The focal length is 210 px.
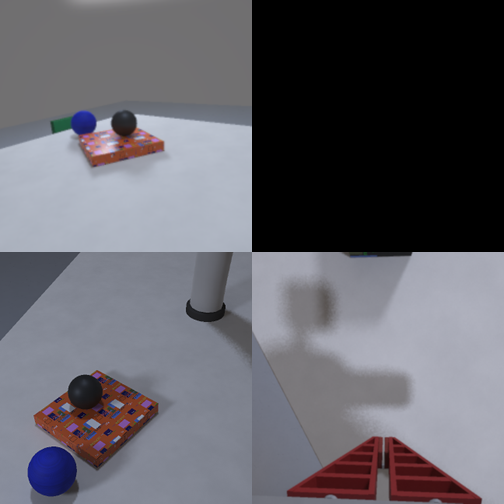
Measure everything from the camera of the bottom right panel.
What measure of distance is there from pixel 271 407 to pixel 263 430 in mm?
132

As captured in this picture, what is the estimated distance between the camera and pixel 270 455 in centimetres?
106.4

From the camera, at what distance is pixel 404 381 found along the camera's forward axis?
0.21m

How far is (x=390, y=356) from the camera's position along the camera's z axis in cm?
20.9

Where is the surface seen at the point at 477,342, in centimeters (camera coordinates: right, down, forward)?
(9.9, -3.6, 20.5)

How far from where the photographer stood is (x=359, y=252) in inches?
7.13

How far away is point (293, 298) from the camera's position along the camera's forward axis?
200mm

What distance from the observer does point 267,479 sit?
3.572 ft

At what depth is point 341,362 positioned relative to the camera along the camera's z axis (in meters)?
0.21

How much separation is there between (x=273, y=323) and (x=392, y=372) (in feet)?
0.42

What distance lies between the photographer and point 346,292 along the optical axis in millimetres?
198

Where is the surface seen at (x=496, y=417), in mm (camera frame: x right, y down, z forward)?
(126, 42, 218)

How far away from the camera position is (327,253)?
19.3 centimetres

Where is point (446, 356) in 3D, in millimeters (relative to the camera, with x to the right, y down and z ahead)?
(69, -22, 208)

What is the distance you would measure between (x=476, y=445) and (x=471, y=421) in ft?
0.09
